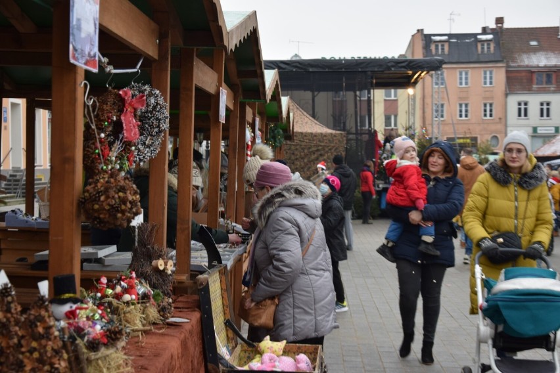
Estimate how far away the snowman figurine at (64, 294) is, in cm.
267.5
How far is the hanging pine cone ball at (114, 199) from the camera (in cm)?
295.1
